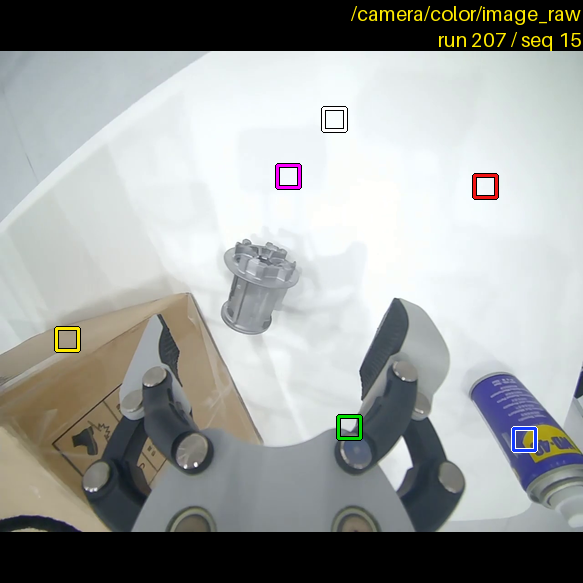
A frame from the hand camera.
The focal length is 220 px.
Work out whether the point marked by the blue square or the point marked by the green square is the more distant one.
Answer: the point marked by the green square
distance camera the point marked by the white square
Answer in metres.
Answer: 0.143 m
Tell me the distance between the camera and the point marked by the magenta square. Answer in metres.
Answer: 0.164 m
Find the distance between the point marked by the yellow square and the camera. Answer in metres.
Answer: 0.193 m
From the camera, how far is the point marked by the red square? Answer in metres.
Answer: 0.139 m
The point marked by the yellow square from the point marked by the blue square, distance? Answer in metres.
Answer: 0.377 m
